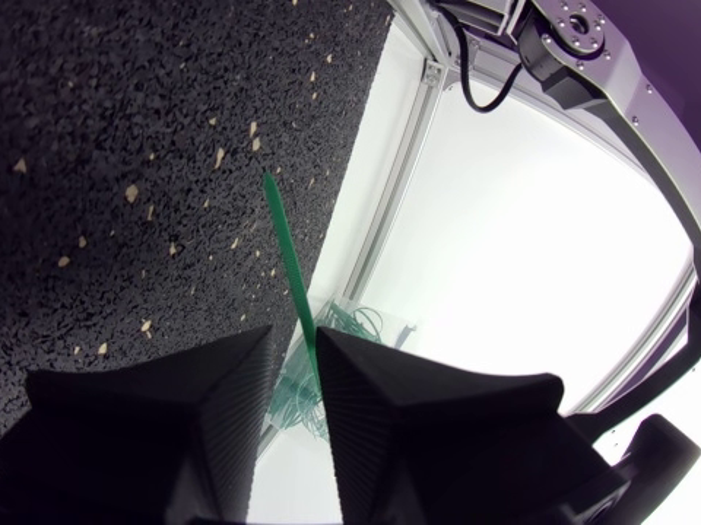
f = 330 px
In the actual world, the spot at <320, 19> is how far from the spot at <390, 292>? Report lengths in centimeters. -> Approximately 68.3 cm.
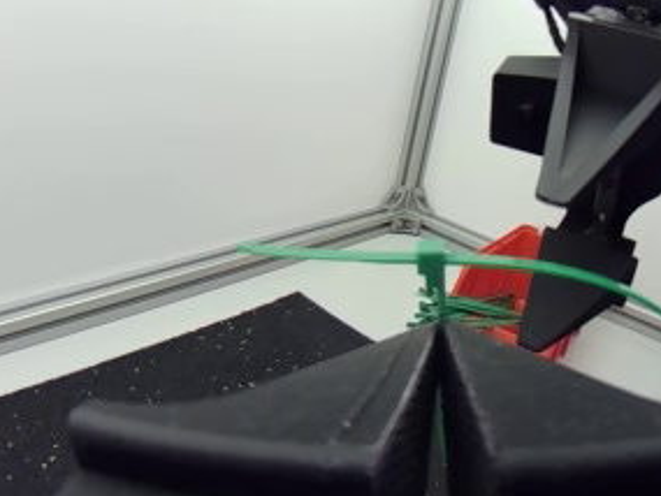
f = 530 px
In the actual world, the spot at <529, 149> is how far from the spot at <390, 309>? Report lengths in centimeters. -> Approximately 50.1 cm.
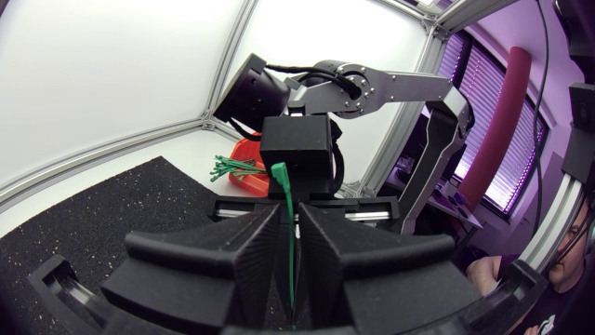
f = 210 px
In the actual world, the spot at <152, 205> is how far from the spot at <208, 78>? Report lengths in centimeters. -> Approximately 58.2 cm.
